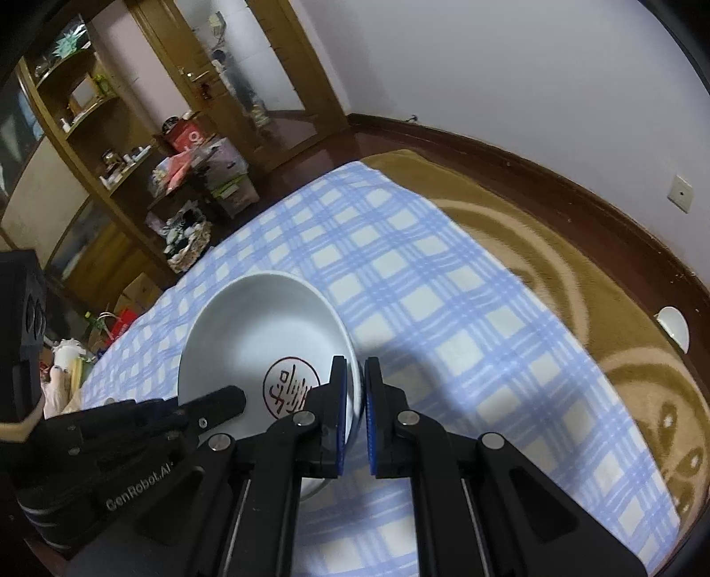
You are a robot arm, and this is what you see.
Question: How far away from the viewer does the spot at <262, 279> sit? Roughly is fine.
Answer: 14 centimeters

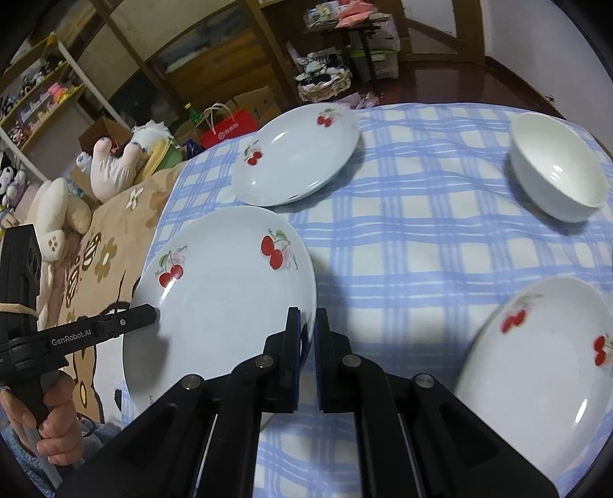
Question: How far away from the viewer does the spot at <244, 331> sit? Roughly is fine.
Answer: 16 centimeters

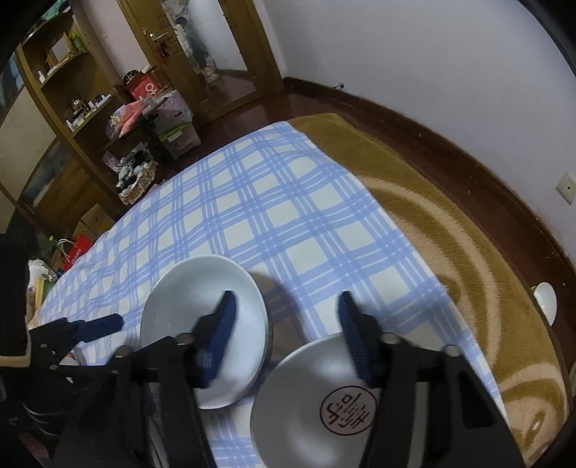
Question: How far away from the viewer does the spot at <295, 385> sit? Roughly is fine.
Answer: 12 centimeters

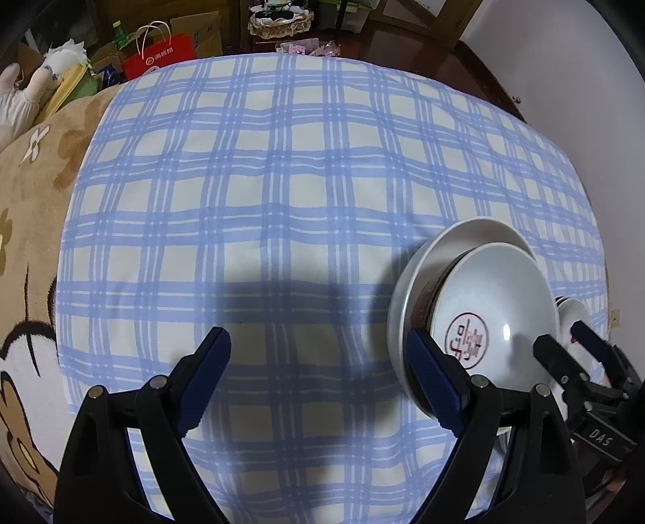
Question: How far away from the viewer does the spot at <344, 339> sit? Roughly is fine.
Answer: 16 centimeters

